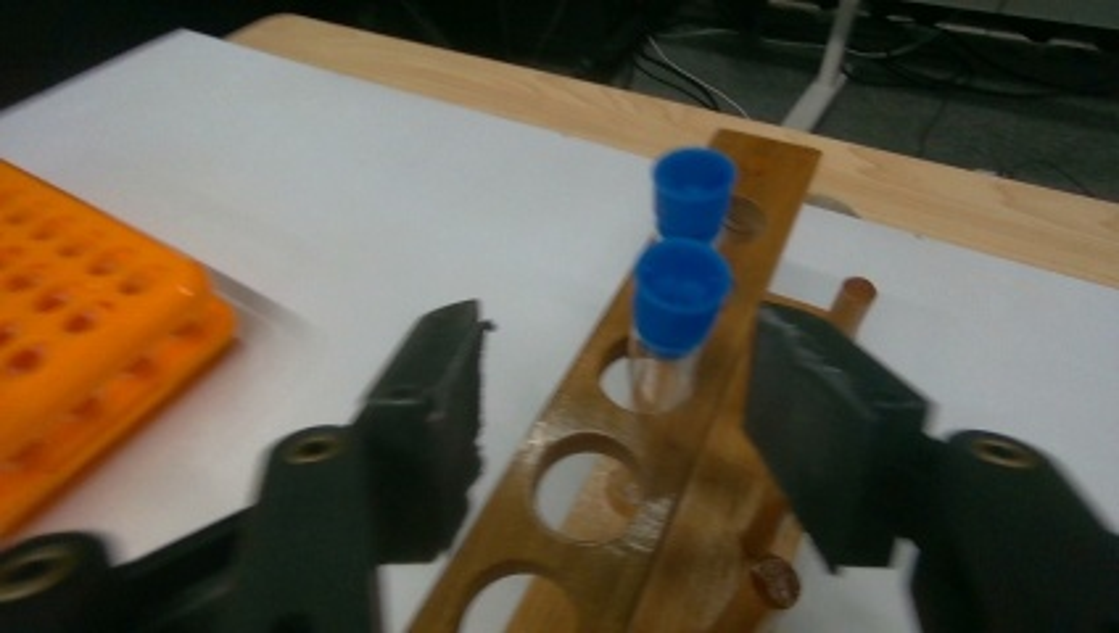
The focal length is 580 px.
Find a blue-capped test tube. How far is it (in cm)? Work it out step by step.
Location: (682, 275)
Edge pixels: (633, 323), (710, 329)
Span in pixels = sqrt((710 - 633)^2 + (329 - 323)^2) = 77 px
True span: about 1.3 cm
Distance from the camera = focal length * true span / span in pixels = 580 * 1.3 / 77 = 9.8 cm
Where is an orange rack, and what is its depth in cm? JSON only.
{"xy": [114, 317], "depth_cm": 20.9}
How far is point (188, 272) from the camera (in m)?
0.223
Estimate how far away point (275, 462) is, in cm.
6.5
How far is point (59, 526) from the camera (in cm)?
21.0
